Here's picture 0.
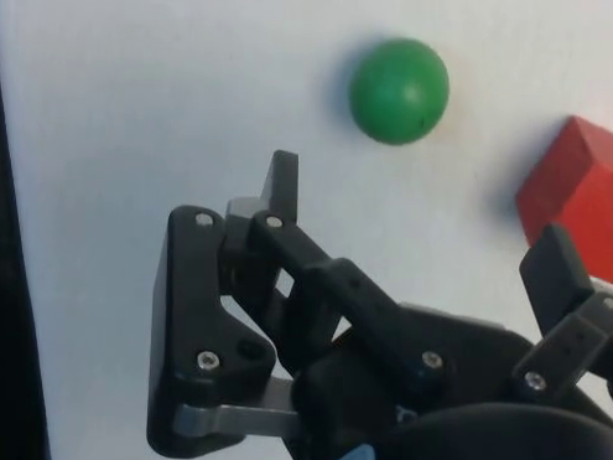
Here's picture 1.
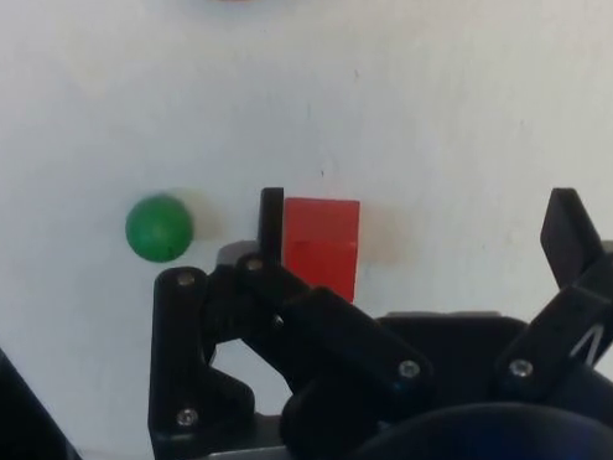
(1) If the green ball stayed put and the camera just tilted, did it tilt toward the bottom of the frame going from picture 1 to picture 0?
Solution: yes
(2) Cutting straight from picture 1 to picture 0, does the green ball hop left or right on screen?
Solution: right
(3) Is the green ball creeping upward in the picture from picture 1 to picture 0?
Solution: yes
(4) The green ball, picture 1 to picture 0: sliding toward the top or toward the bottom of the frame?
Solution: toward the top
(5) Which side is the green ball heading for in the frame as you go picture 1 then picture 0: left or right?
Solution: right
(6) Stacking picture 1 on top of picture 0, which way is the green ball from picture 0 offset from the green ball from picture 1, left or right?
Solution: right
